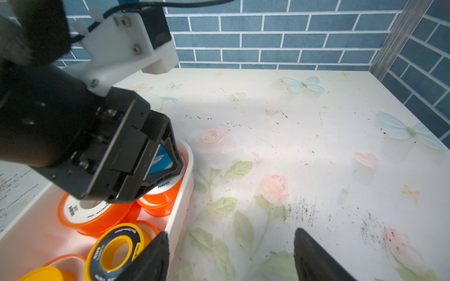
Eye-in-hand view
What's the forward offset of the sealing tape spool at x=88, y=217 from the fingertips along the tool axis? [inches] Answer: 2.3 in
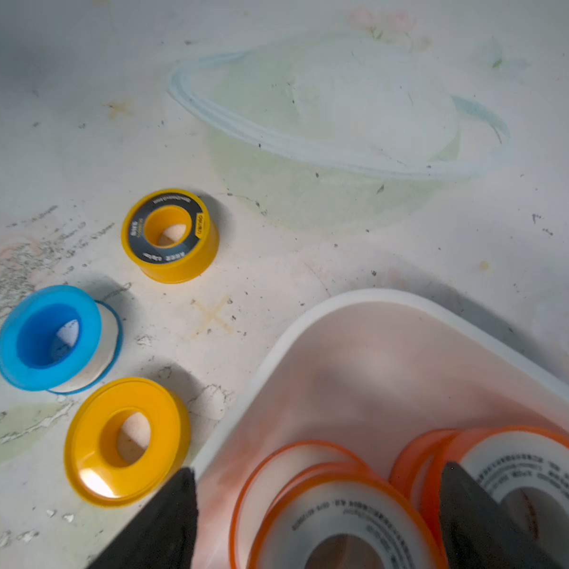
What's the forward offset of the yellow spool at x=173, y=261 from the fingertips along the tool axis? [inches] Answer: 4.5 in
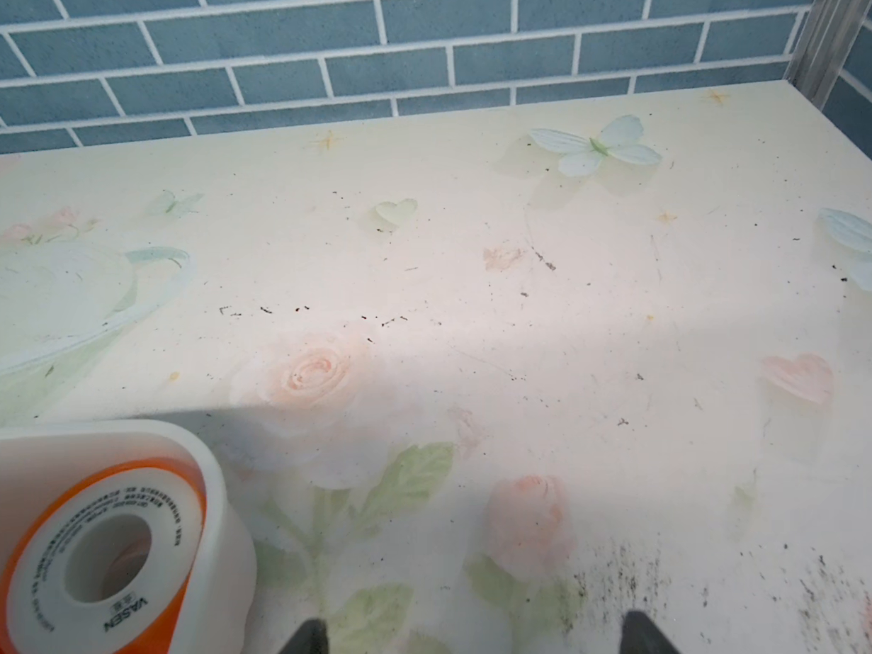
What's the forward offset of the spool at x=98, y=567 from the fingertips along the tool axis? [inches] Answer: 2.8 in
